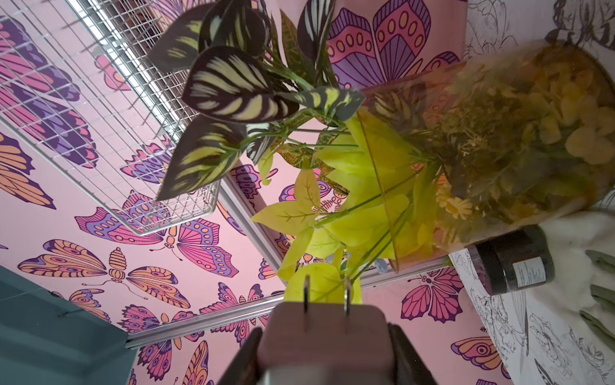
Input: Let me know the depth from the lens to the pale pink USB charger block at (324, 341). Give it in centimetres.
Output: 7.5 centimetres
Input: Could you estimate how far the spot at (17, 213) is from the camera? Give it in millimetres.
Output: 524 millimetres
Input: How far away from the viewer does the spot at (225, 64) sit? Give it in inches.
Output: 5.5 inches
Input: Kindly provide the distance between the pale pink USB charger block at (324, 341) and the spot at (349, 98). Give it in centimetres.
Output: 11.5 centimetres
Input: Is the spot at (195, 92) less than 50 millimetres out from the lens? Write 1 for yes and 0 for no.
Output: 0
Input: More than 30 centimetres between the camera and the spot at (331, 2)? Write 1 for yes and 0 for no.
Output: 0
